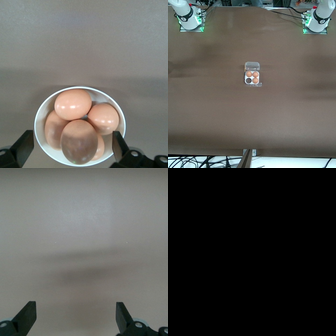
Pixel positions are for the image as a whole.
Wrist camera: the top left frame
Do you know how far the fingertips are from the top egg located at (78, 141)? 1.7 cm
